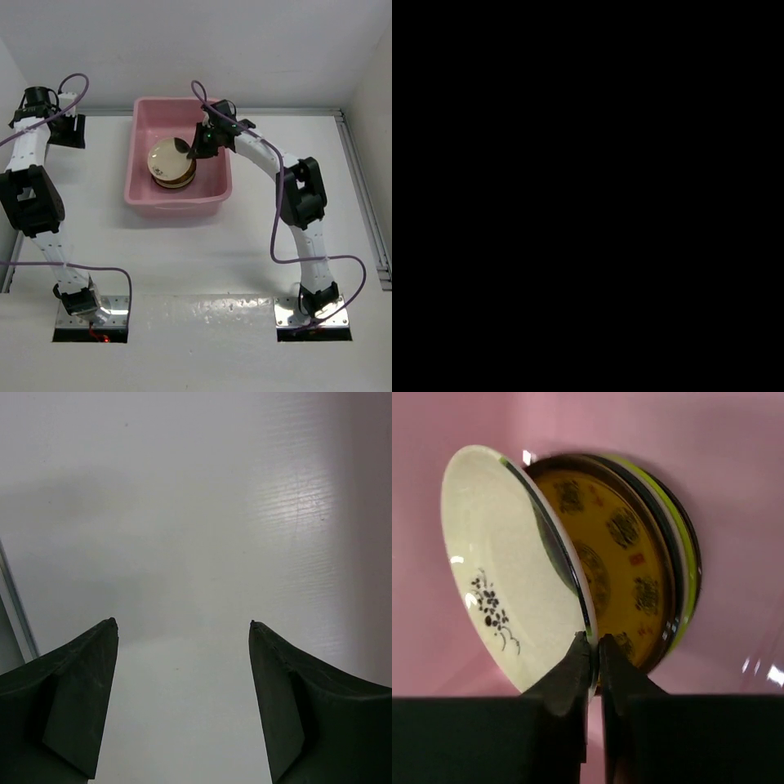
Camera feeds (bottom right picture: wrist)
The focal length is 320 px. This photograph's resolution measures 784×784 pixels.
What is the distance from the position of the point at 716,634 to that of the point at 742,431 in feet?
0.412

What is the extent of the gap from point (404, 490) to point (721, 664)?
247 mm

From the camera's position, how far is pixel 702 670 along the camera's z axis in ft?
0.744

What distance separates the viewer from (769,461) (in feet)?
0.571

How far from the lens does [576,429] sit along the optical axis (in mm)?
241

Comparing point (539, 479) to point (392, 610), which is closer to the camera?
point (539, 479)

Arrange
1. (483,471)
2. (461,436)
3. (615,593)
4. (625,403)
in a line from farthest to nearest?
(461,436) → (625,403) → (615,593) → (483,471)

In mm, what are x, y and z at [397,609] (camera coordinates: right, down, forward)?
(-145, 17, 249)

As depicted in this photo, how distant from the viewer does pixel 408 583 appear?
24.8 centimetres

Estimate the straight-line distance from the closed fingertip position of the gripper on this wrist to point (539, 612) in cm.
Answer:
5.5

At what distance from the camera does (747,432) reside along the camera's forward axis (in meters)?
0.177

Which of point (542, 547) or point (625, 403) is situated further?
point (625, 403)

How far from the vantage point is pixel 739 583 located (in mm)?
198

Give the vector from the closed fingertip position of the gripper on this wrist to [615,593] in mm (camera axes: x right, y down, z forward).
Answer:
(13, -20, 41)

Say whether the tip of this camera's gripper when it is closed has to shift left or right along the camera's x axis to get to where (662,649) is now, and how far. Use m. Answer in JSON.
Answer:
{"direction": "right", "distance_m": 0.041}

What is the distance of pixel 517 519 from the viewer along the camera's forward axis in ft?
0.573

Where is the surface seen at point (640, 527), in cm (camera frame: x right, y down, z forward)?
(2.8, -3.2, 17.0)

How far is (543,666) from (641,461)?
5.89 inches

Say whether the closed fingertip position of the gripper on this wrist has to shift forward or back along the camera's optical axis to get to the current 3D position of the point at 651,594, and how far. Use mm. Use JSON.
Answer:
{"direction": "forward", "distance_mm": 28}

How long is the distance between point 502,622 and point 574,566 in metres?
0.110

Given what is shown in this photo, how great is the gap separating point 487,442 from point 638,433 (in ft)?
0.389

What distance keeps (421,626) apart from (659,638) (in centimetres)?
19.9

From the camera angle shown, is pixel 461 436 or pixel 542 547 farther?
pixel 461 436

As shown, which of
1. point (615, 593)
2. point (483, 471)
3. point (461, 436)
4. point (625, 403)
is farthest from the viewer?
point (461, 436)

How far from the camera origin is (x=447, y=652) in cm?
29.9

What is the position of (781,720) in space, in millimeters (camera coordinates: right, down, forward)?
(20, 14, 32)

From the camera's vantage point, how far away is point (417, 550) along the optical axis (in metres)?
0.244
